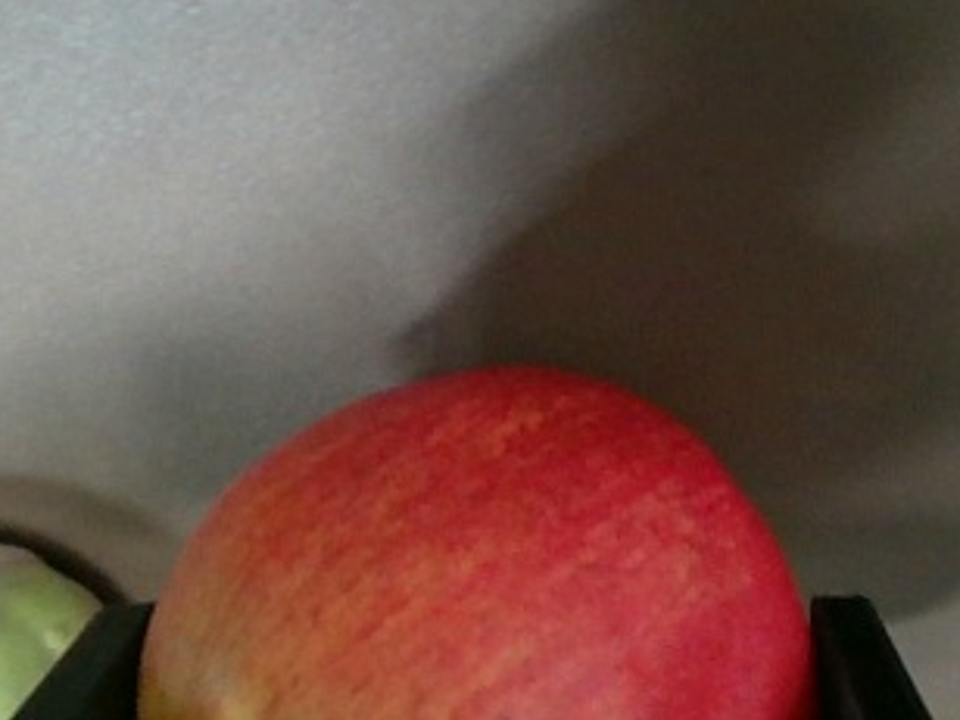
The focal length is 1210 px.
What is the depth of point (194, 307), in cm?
17.6
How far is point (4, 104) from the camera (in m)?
0.165
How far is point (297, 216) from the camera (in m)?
0.161
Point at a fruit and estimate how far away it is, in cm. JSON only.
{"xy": [475, 684], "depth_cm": 11.0}
